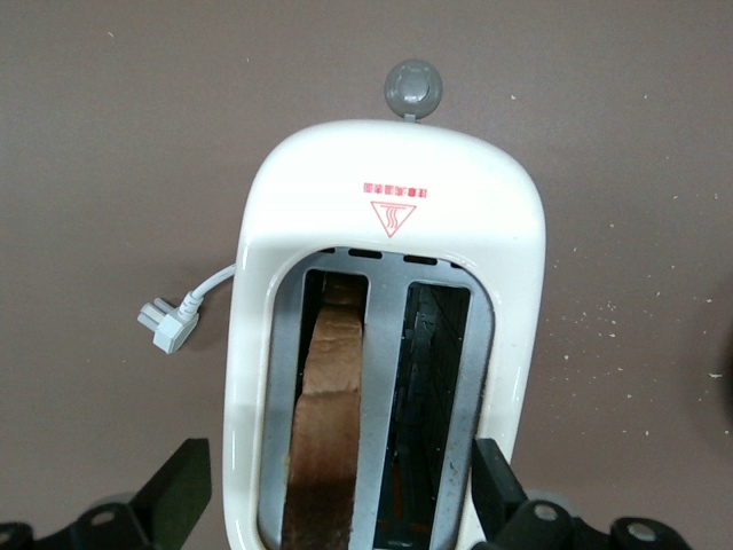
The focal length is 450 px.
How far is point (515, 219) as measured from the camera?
17.0 cm

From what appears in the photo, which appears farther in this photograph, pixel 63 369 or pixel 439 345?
pixel 63 369

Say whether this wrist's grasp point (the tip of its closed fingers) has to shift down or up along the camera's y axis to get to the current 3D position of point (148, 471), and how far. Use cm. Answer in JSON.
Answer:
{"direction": "down", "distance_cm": 9.9}

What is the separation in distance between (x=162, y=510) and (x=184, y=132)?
0.276 metres

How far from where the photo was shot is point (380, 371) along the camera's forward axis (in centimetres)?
18.5

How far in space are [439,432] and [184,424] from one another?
0.248 metres

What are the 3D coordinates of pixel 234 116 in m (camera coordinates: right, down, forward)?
(-0.098, -0.118, 0.318)

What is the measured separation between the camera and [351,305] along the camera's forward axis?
194mm

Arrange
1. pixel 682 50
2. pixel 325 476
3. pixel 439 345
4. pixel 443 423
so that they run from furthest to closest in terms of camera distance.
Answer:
pixel 682 50 → pixel 439 345 → pixel 443 423 → pixel 325 476

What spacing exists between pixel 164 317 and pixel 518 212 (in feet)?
0.854

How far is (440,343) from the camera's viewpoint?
0.708 ft

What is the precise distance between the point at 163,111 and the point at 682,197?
38.3cm

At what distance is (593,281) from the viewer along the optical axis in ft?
1.100

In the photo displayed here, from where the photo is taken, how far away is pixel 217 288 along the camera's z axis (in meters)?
0.339

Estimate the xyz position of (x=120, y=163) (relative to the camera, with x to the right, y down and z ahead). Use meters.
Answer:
(-0.184, -0.086, 0.326)

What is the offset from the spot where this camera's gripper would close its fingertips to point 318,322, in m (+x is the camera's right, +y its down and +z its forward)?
(-0.010, -0.045, 0.013)

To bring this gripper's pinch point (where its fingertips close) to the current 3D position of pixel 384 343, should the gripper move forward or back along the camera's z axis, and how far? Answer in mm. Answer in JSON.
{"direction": "forward", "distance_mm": 19}

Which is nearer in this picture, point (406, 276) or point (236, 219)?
point (406, 276)

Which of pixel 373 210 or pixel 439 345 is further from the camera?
pixel 439 345

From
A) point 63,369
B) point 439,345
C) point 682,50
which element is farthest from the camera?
point 63,369

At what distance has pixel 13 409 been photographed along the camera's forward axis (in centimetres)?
36.3

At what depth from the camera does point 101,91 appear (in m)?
0.317

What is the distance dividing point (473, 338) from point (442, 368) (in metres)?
0.032

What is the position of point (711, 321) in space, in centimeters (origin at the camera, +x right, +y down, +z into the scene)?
(26.3, 3.2, 33.9)

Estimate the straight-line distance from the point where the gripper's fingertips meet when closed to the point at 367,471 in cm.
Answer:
3.5

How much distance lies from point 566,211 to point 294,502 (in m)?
0.287

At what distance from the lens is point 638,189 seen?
32.2 centimetres
